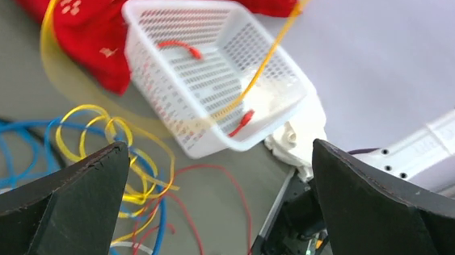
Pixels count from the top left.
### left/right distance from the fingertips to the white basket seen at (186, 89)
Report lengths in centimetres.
left 4.1

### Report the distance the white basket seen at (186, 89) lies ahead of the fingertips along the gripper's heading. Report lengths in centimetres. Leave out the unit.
19.1

